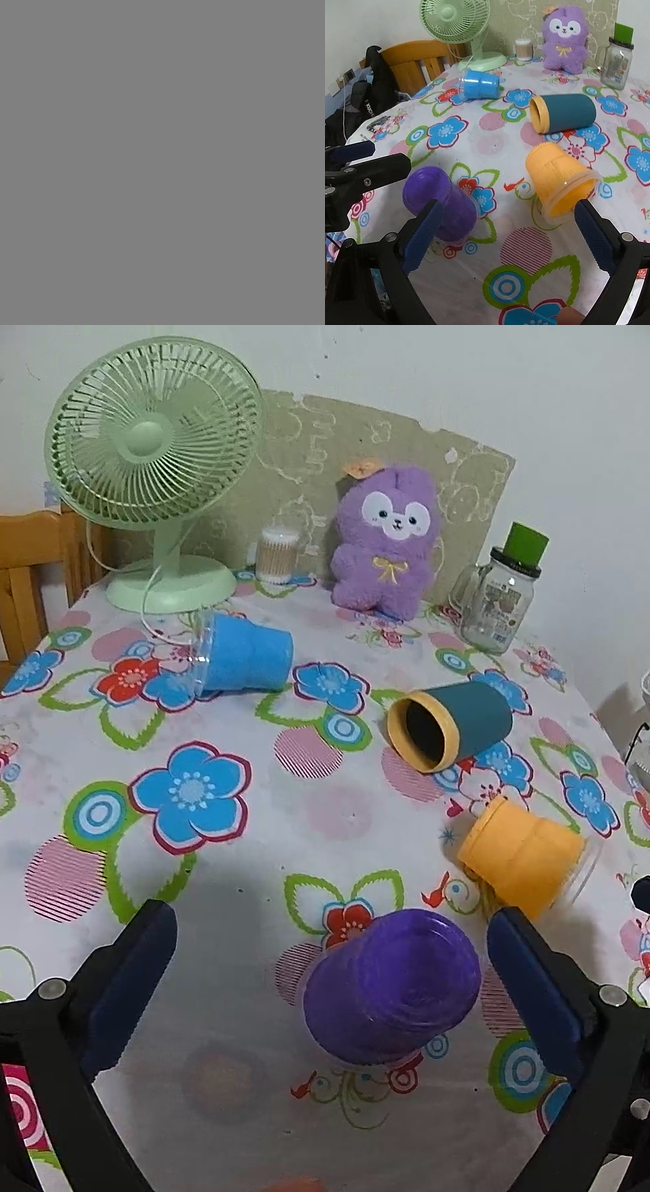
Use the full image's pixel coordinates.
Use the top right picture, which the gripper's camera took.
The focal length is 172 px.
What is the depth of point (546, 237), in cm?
18.1
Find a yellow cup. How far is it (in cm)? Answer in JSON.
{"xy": [558, 183], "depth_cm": 15.7}
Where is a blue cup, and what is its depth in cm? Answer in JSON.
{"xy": [479, 84], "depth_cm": 33.6}
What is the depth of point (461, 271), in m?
0.16
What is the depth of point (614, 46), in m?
0.31
